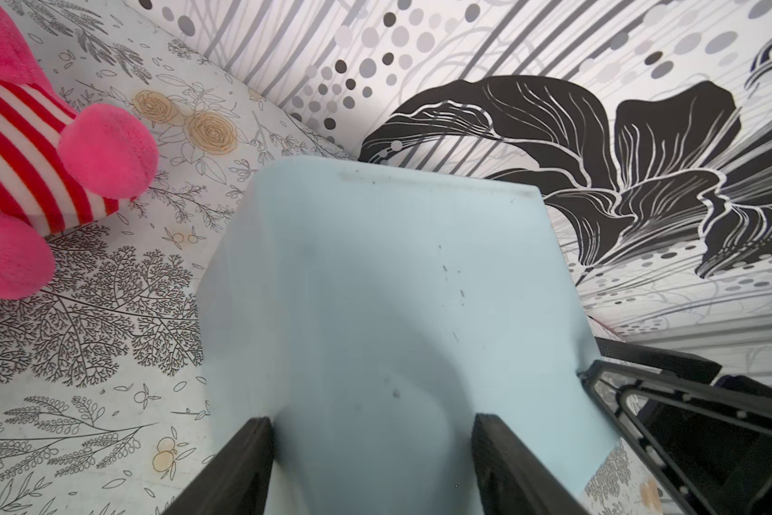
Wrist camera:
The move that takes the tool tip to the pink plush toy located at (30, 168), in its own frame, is 15.1cm left, 5.7cm up and 7.7cm forward.
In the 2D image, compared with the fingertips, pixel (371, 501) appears lower.
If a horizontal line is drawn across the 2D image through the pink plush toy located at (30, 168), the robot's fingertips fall below it.
